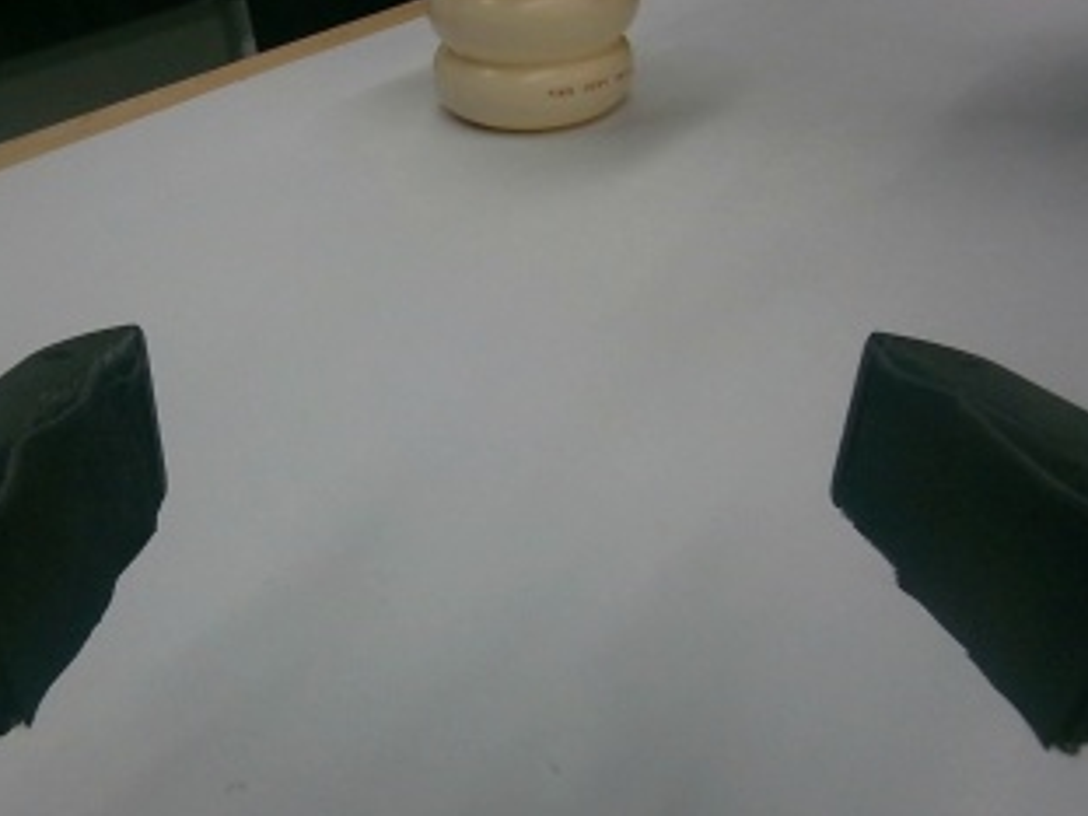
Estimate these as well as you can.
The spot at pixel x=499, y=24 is 5.5 centimetres above the table.
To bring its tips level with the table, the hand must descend 7.7 centimetres.
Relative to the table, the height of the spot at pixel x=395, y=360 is 0.0 centimetres.
